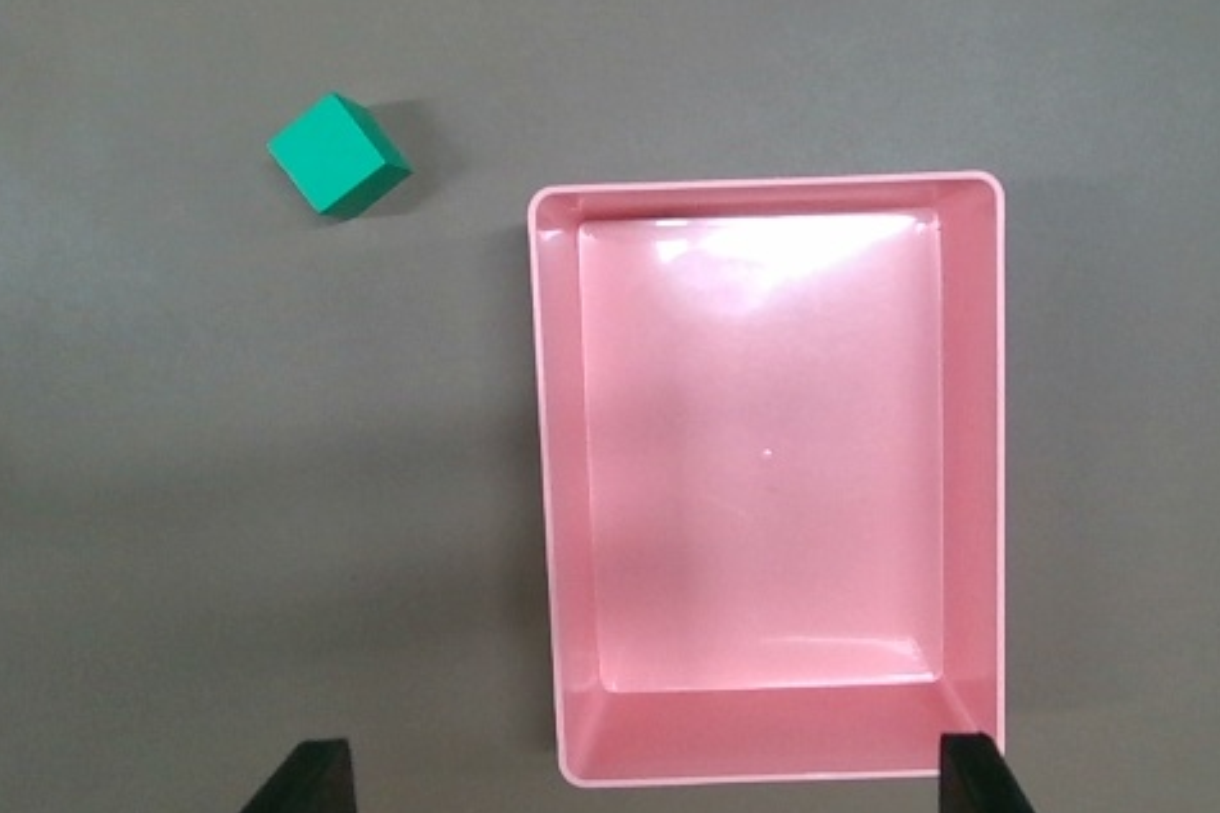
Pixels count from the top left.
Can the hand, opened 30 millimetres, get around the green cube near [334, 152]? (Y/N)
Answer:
N
